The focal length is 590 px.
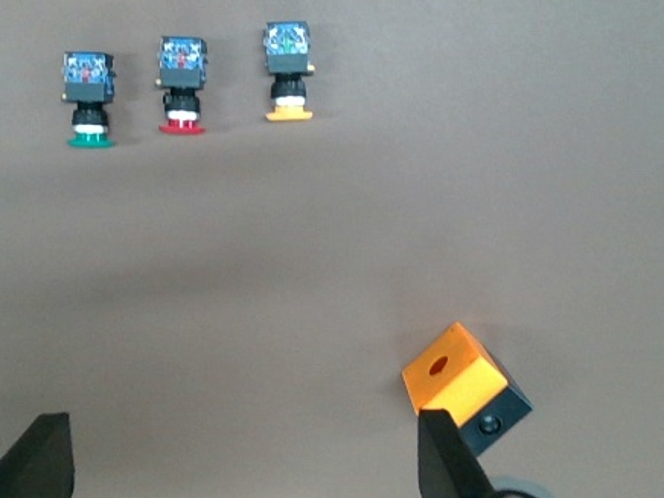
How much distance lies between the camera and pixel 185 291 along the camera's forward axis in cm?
53.3

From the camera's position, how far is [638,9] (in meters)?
0.487

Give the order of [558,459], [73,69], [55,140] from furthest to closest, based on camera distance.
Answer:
1. [558,459]
2. [55,140]
3. [73,69]

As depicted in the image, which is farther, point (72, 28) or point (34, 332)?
point (34, 332)

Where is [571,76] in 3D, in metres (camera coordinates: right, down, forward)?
(0.200, -0.145, 0.499)

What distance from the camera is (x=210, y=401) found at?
0.563 m

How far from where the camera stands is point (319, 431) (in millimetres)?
576

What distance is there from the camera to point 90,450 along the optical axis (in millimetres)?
570

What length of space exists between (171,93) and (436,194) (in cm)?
24.1

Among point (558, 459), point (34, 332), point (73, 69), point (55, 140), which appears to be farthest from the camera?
point (558, 459)

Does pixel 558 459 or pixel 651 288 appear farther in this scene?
pixel 558 459

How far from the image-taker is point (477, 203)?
524mm

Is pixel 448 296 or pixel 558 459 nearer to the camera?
pixel 448 296

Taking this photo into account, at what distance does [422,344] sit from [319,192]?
171 mm

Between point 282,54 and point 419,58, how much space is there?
0.382 ft

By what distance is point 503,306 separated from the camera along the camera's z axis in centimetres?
55.1

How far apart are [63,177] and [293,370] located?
10.74 inches

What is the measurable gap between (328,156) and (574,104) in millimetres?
212

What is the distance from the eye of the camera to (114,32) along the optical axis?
47.0cm

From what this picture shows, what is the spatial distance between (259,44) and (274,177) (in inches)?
4.44

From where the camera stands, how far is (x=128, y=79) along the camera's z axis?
0.481 m

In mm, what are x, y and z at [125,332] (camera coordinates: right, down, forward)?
(-192, 78, 540)

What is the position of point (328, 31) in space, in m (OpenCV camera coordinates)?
(-0.003, -0.181, 0.478)
